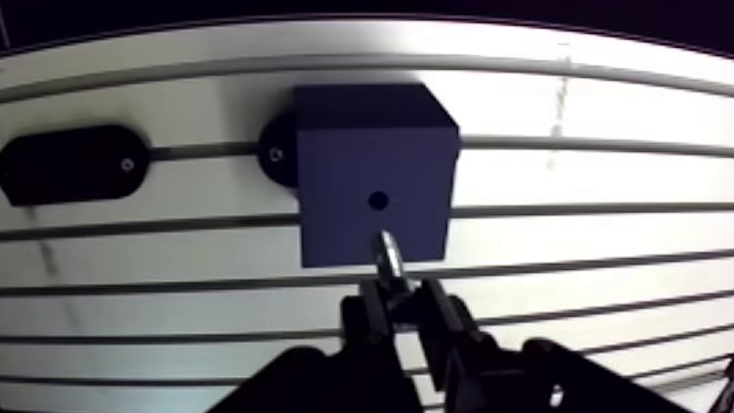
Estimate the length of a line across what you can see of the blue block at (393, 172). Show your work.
Real size: about 7.3 cm
Edges: (297, 176), (452, 171)
Size in pixels = sqrt((452 - 297)^2 + (176 - 171)^2) = 155 px
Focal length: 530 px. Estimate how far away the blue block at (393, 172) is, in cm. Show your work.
Depth = focal length * real size / size in pixels = 530 * 7.3 / 155 = 25.0 cm
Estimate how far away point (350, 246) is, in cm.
26.0
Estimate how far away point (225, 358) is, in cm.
40.1
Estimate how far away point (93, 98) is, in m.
0.280
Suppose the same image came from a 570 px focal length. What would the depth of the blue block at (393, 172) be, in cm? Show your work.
Depth = focal length * real size / size in pixels = 570 * 7.3 / 155 = 26.8 cm
